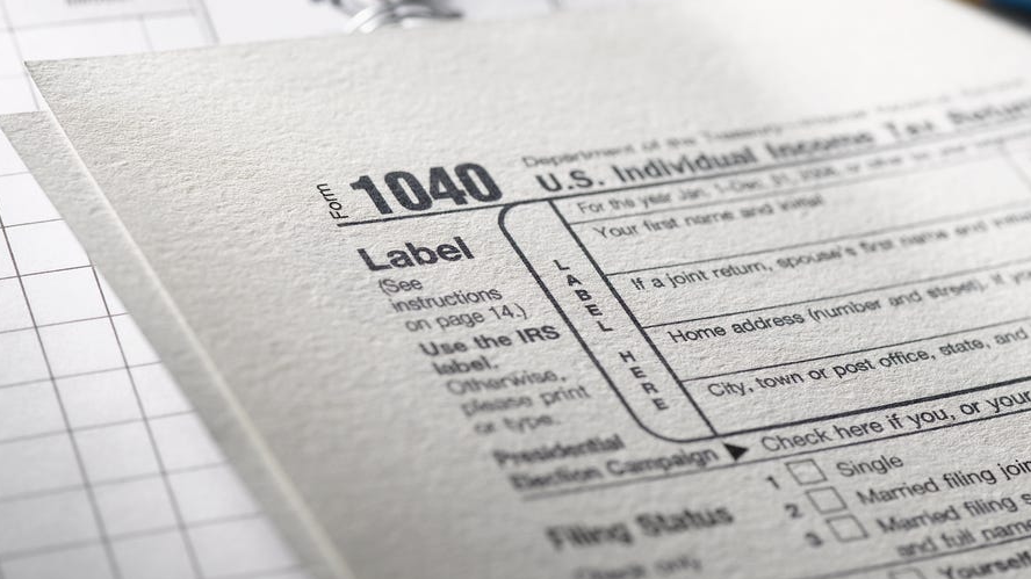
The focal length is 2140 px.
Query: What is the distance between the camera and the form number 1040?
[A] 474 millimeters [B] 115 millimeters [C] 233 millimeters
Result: C
